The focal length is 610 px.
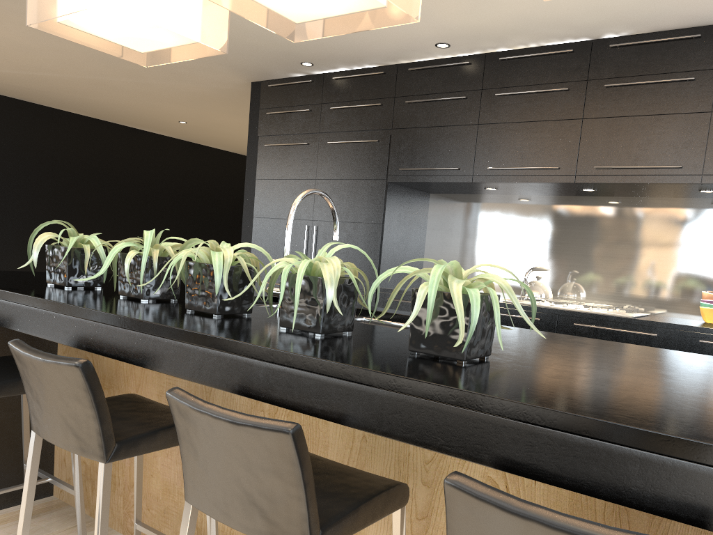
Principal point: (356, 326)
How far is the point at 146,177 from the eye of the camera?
8743 mm

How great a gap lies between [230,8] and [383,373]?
5.02ft

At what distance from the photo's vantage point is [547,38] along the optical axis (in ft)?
12.8

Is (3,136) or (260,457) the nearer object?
(260,457)

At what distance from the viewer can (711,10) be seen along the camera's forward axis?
10.8ft

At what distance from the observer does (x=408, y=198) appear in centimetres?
503

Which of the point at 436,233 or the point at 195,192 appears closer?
the point at 436,233

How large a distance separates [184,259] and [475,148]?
3099 mm

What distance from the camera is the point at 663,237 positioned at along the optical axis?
427cm

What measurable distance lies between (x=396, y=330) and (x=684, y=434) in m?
1.00

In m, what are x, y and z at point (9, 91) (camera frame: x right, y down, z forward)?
(-3.88, -2.62, 6.86)

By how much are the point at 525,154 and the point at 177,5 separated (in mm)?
2555

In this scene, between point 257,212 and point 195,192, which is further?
point 195,192

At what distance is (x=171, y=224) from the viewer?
9200 mm

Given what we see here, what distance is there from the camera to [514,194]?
4.81 meters

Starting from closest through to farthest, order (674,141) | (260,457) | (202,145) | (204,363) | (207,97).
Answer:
(260,457), (204,363), (674,141), (207,97), (202,145)

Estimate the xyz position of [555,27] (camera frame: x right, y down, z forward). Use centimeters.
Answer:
(120, -181, 371)

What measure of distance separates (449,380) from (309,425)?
0.98m

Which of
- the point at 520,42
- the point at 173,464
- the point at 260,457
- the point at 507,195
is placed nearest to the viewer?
the point at 260,457

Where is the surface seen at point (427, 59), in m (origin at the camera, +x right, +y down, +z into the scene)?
(0.52, -1.96, 4.51)

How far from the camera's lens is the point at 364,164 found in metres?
4.87

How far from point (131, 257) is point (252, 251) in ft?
12.2

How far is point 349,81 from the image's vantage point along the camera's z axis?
4.91 metres
